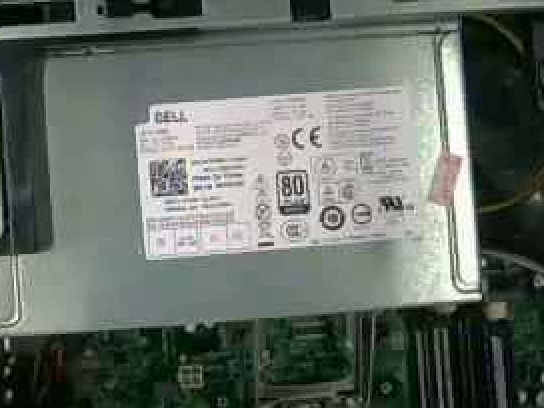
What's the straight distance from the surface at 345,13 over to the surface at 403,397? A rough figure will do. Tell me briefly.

It's about 21 centimetres.

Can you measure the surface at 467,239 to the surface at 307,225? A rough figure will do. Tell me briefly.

~5 centimetres

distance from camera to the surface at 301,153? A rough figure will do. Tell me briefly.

Depth: 22 centimetres.

